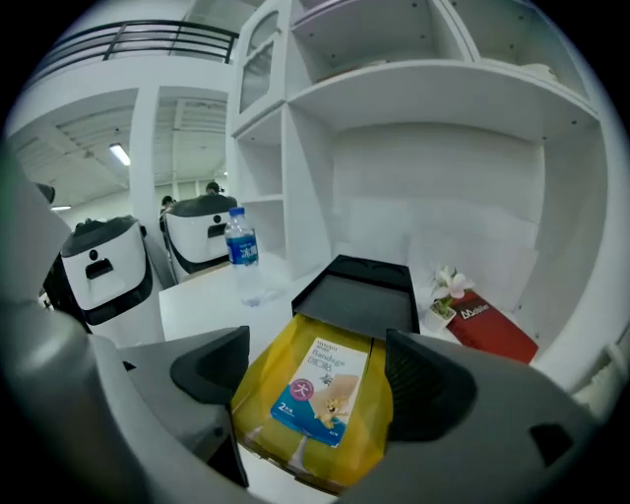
Input: Out of the package located at x=317, y=389 and pixel x=290, y=278, which is closer in?
Output: The package located at x=317, y=389 sits closer.
Input: Can you estimate how far pixel x=290, y=278 is from the package located at x=317, y=389 in millimetres? A rough figure will do.
Output: I get 320 mm.
Input: Tell me if pixel x=364, y=142 is beyond 1000 mm from the camera. True or false?
Output: False.
